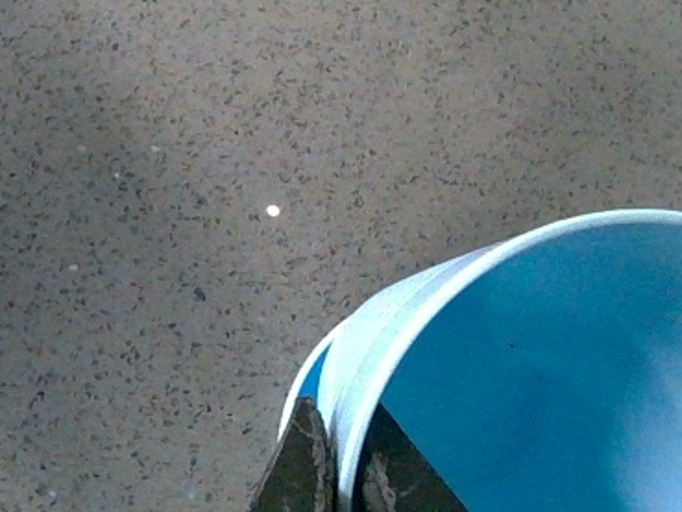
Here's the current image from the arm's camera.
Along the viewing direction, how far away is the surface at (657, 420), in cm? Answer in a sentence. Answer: The surface at (657, 420) sits about 15 centimeters away.
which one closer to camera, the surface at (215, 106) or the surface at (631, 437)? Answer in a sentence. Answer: The surface at (631, 437) is closest.
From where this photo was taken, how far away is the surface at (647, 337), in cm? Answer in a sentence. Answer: It's about 14 centimeters away.
